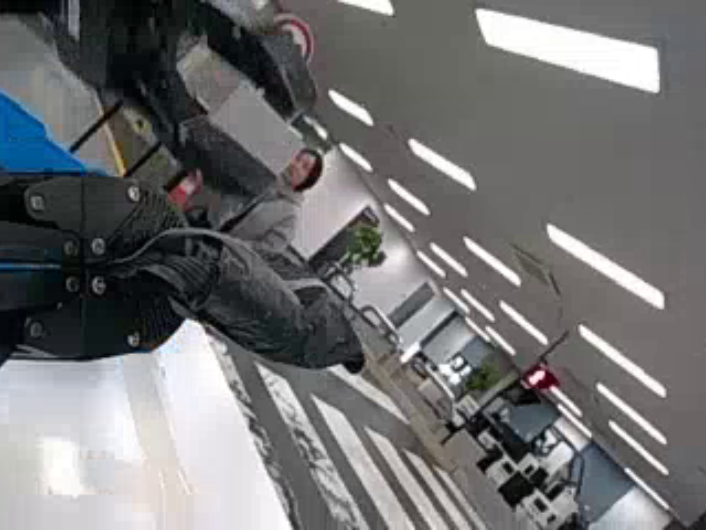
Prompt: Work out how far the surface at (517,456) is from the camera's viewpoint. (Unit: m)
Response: 7.3 meters

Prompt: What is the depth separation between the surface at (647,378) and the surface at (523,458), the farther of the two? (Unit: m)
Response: 1.8 meters

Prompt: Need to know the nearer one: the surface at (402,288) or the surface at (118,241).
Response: The surface at (118,241)

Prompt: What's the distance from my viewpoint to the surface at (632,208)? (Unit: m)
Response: 3.4 meters

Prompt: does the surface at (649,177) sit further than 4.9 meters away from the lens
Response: No

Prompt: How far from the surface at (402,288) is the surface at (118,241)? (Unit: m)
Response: 7.9 meters

